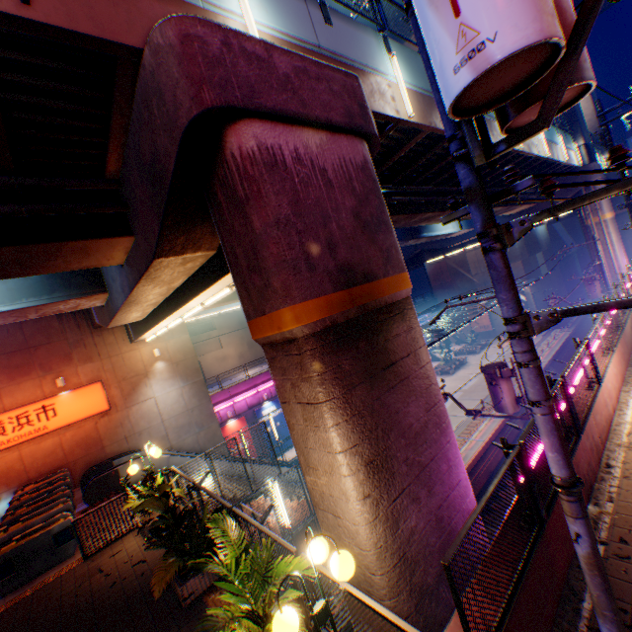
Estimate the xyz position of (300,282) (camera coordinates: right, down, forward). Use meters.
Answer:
(-0.23, -0.49, 4.69)

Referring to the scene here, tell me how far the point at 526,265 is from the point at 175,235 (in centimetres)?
4474

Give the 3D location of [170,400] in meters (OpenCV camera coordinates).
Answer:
(-8.76, 5.08, 19.00)

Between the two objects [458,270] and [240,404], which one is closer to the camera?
[240,404]

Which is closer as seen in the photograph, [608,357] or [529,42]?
[529,42]

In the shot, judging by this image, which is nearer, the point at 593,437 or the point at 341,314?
the point at 341,314

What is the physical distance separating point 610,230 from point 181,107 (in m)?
33.0

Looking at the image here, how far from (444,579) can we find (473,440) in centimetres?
1690

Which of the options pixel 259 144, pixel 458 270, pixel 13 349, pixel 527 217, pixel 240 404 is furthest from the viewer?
pixel 458 270

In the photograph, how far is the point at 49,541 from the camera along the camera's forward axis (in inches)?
363

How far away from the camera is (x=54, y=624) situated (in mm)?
6867

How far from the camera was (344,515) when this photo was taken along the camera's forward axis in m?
5.00

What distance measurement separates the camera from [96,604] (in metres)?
7.06

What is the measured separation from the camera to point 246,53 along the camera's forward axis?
473 cm

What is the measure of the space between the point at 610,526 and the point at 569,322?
1673 inches

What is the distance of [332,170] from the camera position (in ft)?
18.2

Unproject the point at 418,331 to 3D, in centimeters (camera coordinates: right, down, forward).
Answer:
(206, 31, 638)

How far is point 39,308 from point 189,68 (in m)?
10.4

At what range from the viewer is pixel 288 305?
15.2 feet

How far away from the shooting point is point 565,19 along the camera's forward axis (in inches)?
111

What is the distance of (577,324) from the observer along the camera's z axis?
37469 millimetres

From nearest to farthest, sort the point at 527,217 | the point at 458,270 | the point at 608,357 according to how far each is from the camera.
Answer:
the point at 527,217 < the point at 608,357 < the point at 458,270

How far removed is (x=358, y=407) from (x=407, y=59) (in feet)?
35.3
